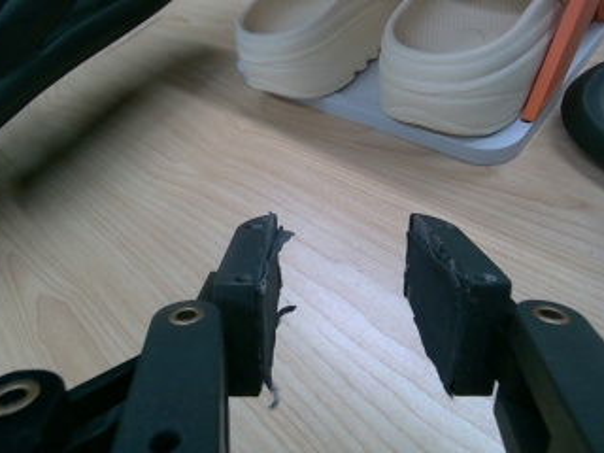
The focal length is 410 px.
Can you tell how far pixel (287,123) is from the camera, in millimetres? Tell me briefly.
The z-distance from the camera to pixel (287,123) is 303 millimetres.

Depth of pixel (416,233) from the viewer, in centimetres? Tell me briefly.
The z-distance from the camera to pixel (416,233) is 10.2 centimetres.

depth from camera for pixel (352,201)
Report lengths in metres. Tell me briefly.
Along the camera's viewing axis, pixel (352,201) is 0.244 metres out.

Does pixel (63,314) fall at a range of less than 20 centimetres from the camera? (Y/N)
N

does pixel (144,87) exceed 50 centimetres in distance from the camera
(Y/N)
N

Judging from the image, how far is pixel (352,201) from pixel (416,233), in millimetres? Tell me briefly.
The estimated distance from pixel (416,233) to pixel (352,201) is 144 millimetres.

